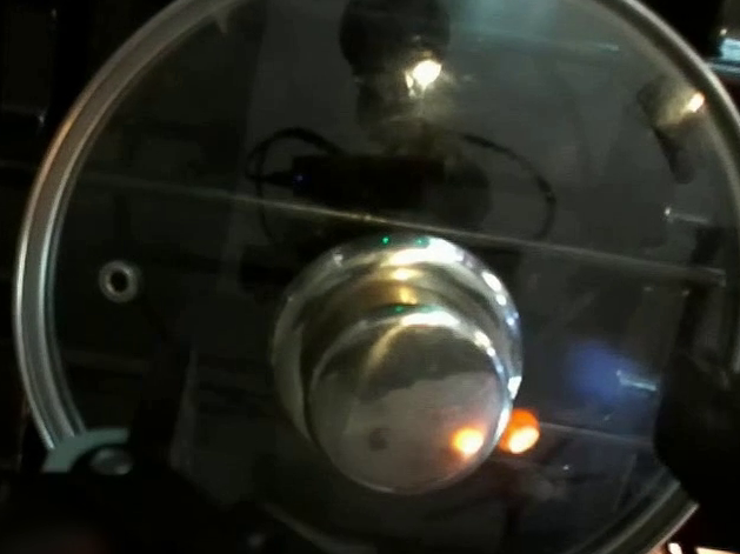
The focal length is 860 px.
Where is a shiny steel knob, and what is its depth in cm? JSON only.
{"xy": [399, 326], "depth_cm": 17.6}
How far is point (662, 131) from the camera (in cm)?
20.8
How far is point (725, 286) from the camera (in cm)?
22.1
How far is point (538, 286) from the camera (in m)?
0.224
